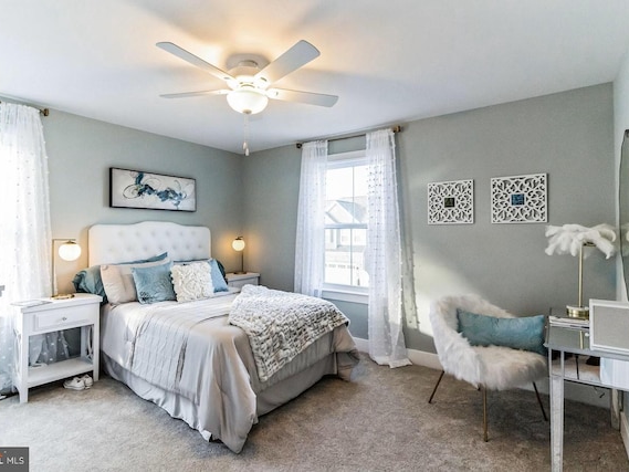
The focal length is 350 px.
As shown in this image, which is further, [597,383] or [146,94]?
[146,94]

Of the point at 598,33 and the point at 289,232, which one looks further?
the point at 289,232

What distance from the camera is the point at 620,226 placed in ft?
7.79

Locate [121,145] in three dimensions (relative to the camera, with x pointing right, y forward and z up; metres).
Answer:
(-2.10, 3.69, 0.98)

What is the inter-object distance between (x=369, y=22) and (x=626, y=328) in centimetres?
203

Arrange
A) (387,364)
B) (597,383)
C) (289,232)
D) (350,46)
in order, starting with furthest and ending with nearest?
1. (289,232)
2. (387,364)
3. (350,46)
4. (597,383)

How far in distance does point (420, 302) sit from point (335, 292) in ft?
3.44

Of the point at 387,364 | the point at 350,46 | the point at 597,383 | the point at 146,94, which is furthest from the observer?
the point at 387,364

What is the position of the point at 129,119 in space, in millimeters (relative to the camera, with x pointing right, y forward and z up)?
(-1902, 3513, 1195)

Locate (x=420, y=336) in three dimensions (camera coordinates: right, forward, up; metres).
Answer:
(1.10, 3.61, -1.04)

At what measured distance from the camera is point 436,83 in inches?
107

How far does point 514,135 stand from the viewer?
10.1ft

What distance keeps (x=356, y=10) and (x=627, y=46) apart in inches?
68.8

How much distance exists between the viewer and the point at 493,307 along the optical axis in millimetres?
2855

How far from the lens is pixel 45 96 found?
9.49 feet

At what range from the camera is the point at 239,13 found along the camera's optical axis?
182cm

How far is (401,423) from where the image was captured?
2485 millimetres

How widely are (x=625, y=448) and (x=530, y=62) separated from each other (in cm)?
256

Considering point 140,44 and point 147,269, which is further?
point 147,269

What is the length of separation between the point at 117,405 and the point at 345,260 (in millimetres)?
2687

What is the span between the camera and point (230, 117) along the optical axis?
3.48m

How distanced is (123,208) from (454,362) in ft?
11.5

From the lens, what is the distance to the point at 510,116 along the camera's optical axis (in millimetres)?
3084
